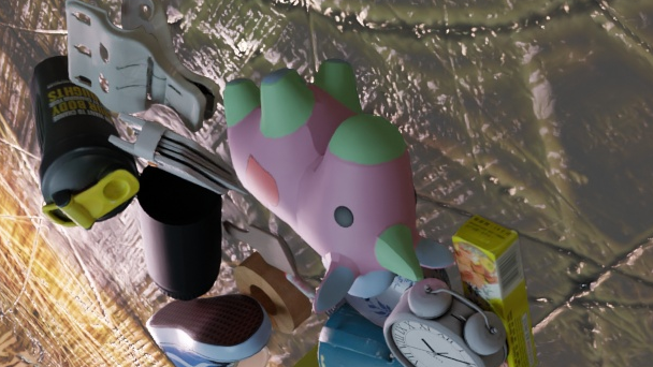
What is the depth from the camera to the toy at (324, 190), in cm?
72.9
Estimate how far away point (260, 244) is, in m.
1.02
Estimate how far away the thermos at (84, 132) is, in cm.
100.3
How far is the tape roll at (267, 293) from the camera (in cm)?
107.3
